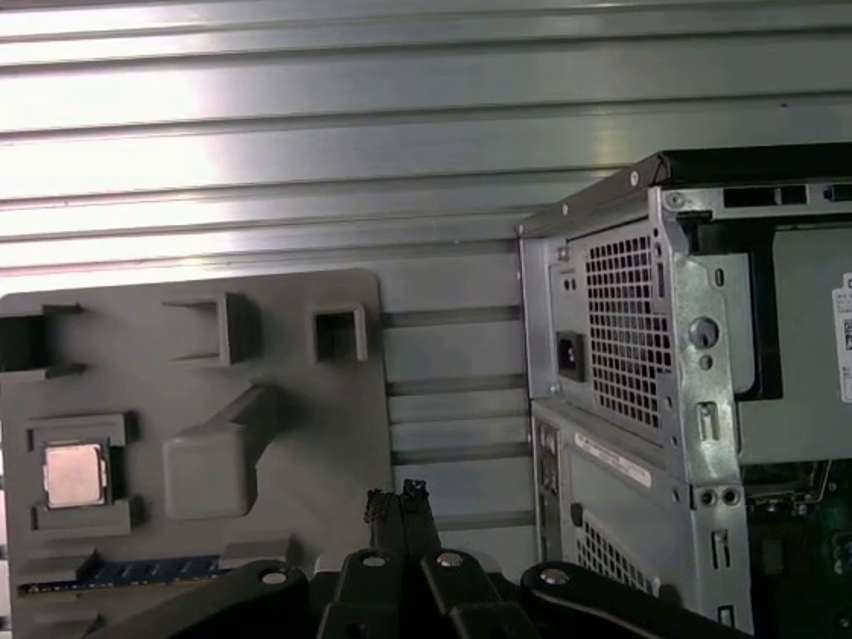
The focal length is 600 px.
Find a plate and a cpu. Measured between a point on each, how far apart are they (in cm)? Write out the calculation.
Plate: pixel (291, 413), depth: about 34.5 cm
Cpu: pixel (73, 476), depth: about 32.7 cm
Gap across the image: about 12.1 cm
Depth gap = 34.5 - 32.7 = 1.8 cm
Total distance = sqrt(gap across the image^2 + depth gap^2) = sqrt(12.1^2 + 1.8^2) = 12.2 cm
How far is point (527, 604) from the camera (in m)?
0.102
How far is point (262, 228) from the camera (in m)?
0.355
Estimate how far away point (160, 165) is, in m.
0.355
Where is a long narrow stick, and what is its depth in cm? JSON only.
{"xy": [123, 571], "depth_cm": 32.9}
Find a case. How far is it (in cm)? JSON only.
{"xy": [639, 367], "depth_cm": 23.8}
